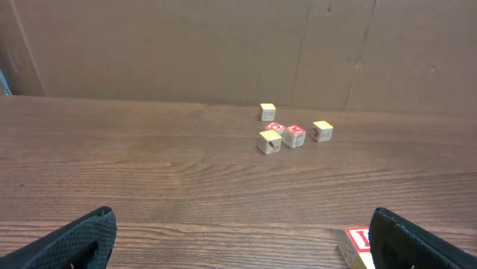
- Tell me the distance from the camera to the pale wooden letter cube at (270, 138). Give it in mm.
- 425 millimetres or so.
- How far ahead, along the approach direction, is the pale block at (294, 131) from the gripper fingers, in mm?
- Something like 338 millimetres.
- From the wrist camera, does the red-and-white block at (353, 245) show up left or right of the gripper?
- Hmm, right.
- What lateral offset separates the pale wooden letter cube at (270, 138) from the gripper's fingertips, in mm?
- Something like 55 millimetres to the right.
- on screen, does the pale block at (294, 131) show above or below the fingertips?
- In the image, the pale block at (294, 131) is above the fingertips.
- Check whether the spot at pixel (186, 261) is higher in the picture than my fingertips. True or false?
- False.
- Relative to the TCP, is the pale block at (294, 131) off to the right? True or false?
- True.
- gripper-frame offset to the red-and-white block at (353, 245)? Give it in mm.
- It's 119 millimetres to the right, 140 millimetres down and 103 millimetres forward.
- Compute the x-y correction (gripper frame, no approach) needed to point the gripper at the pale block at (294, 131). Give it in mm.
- The alignment correction needed for the pale block at (294, 131) in the gripper's own frame is 102 millimetres to the right and 121 millimetres down.
